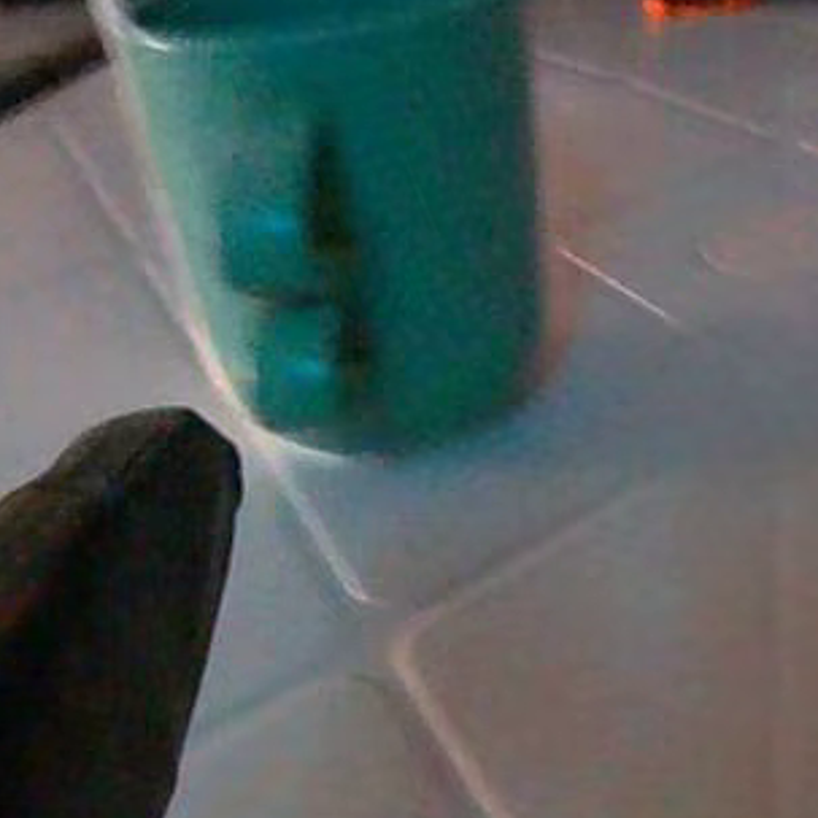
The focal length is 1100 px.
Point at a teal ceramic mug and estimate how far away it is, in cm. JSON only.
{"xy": [333, 103], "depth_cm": 18.8}
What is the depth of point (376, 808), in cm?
15.7
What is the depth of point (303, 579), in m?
0.203
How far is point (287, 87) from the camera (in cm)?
18.5
